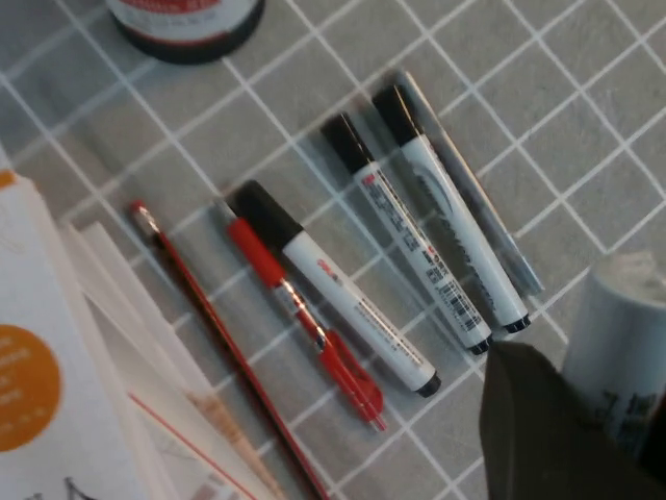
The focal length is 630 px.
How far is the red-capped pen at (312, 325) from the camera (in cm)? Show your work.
Physical size ≈ 14.3 cm
Opposite edges: (218, 199), (386, 424)
Apparent size = √((386 - 218)² + (424 - 199)²) = 281 px
Depth = focal length · physical size / apparent size = 630 · 14.3 / 281 = 32.1 cm
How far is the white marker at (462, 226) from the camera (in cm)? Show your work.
Physical size ≈ 14.2 cm
Opposite edges: (384, 90), (521, 328)
Apparent size = √((521 - 384)² + (328 - 90)²) = 275 px
Depth = focal length · physical size / apparent size = 630 · 14.2 / 275 = 32.5 cm
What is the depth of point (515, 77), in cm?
34.4
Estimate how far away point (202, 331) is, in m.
0.319
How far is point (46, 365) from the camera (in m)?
0.254
